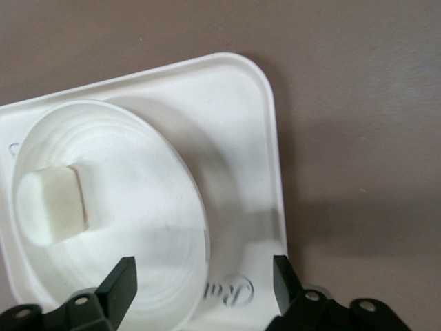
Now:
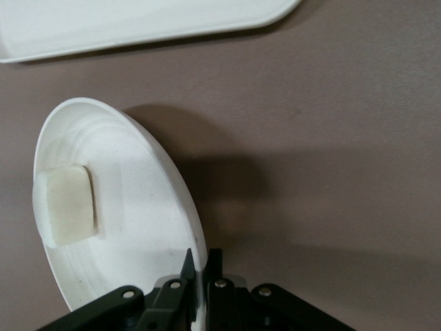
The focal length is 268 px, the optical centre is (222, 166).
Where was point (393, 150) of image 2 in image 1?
out of view
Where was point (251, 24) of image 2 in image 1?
out of view
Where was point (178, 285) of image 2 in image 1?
on the gripper
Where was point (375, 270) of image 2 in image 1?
out of view
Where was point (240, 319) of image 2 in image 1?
on the gripper
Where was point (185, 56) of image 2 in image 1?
out of view
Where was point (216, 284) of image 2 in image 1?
on the gripper
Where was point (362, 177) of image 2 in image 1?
out of view
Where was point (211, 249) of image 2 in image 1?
on the gripper
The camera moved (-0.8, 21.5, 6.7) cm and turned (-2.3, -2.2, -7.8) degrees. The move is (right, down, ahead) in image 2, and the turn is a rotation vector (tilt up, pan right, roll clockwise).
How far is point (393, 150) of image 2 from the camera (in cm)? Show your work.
Same point in image 1: out of view, so can't triangulate
Depth by eye ≈ 13.3 cm
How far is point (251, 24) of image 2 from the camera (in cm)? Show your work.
Same point in image 1: out of view, so can't triangulate
Depth by eye ≈ 14.6 cm
